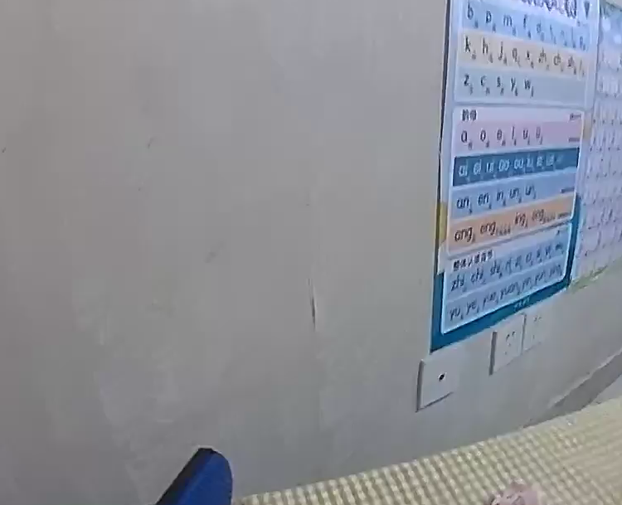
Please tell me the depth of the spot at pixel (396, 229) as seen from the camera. 0.631 meters
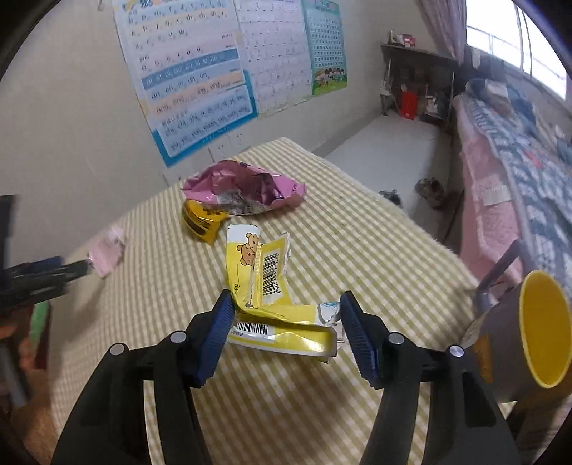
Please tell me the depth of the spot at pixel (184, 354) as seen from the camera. 0.068 meters
